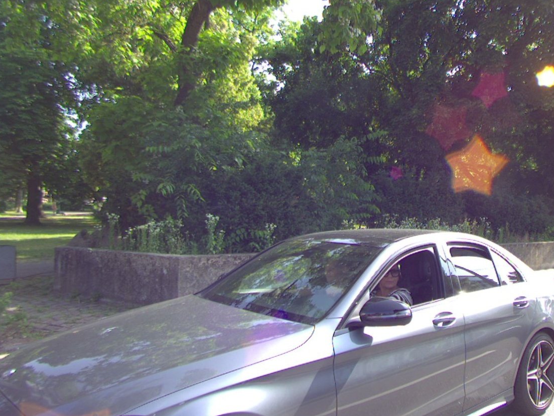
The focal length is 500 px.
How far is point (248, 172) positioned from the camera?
9350mm

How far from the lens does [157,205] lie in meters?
9.05

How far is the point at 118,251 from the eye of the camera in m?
7.88

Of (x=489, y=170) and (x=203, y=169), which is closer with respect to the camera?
(x=203, y=169)

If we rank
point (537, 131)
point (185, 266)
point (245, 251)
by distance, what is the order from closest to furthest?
point (185, 266), point (245, 251), point (537, 131)

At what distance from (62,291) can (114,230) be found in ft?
4.03

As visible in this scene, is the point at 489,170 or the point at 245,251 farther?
the point at 489,170

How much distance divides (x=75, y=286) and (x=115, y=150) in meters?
3.85

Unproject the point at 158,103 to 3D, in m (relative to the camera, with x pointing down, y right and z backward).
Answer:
(-2.22, -2.58, -11.47)

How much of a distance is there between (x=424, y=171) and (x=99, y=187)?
9.11 m

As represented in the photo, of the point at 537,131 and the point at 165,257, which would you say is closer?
the point at 165,257

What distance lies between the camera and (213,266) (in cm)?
767

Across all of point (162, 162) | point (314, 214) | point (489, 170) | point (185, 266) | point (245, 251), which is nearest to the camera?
point (185, 266)

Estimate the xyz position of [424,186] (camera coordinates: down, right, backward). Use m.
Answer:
(-0.56, 3.92, -12.92)

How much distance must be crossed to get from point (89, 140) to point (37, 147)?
13.0 metres

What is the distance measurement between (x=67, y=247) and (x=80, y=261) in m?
0.35

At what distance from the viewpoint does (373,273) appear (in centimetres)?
480

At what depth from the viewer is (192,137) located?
29.8 feet

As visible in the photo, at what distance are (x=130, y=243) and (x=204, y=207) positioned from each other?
1447mm

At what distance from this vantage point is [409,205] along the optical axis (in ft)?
41.3

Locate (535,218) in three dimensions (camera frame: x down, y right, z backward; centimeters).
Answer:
(33, 834, -1526)

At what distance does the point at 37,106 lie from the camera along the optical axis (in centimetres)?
3443

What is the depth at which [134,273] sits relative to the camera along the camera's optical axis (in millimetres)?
7710
